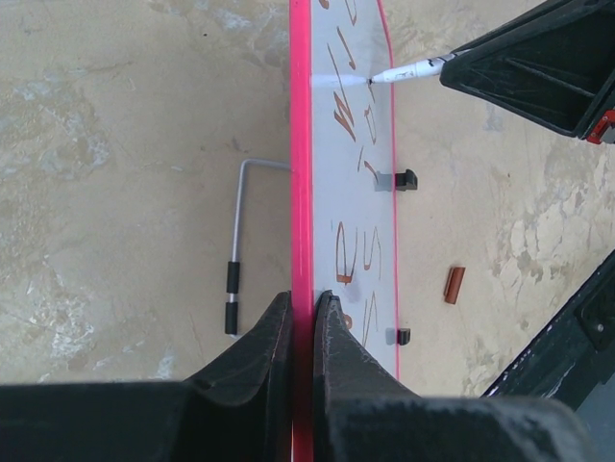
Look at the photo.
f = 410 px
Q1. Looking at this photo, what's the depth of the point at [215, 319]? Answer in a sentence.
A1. The range from the camera to the point at [215, 319] is 35.1cm.

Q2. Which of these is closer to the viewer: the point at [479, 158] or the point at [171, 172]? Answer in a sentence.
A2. The nearer to the camera, of the point at [479, 158] and the point at [171, 172], is the point at [171, 172].

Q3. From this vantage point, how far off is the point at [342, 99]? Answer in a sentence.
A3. Looking through the camera, the point at [342, 99] is about 18.2cm away.

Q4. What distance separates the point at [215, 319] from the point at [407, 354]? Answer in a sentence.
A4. The 3D distance between the point at [215, 319] and the point at [407, 354] comes to 20.0cm.

